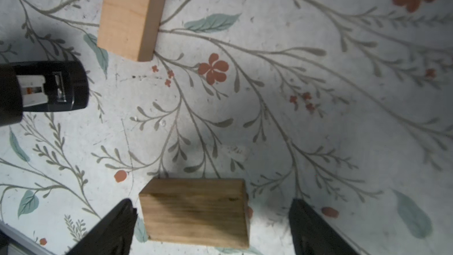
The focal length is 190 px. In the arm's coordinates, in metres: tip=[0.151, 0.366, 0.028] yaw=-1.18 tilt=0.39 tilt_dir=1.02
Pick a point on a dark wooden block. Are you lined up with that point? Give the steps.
Dark wooden block: at (195, 212)
Going straight down, the gripper lands at: (217, 203)
Error right in the picture ≈ -0.012 m
Error up in the picture ≈ -0.006 m
Picture right, in the arm's axes = (cos(yaw), sin(yaw)) = (cos(-1.18), sin(-1.18)) = (0.381, -0.925)
Picture up, in the arm's axes = (-sin(yaw), cos(yaw)) = (0.925, 0.381)
Move = error right × picture right + error up × picture up = -0.012 × (0.381, -0.925) + (-0.006) × (0.925, 0.381) = (-0.010, 0.009) m
Goal = tip + move = (0.151, 0.366) + (-0.010, 0.009) = (0.141, 0.375) m
Distance to move = √((-0.010)² + 0.009²) = 0.013 m
Lined up (within 0.02 m)? 0.013 < 0.02, so yes
